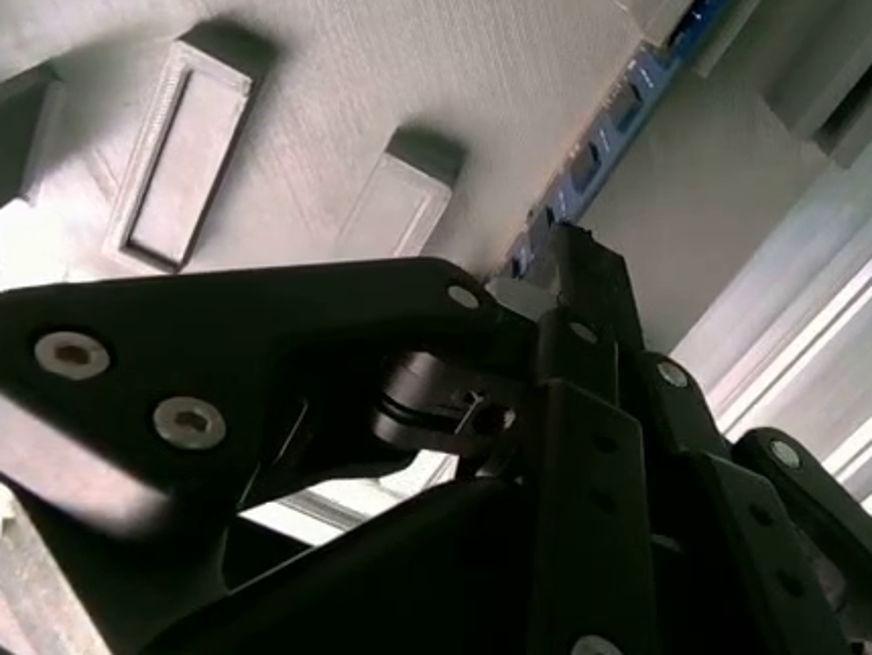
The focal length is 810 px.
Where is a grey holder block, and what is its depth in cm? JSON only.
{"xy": [216, 66], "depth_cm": 16.4}
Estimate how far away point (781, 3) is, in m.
0.167
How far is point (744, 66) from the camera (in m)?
0.174
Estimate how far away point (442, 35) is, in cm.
17.1
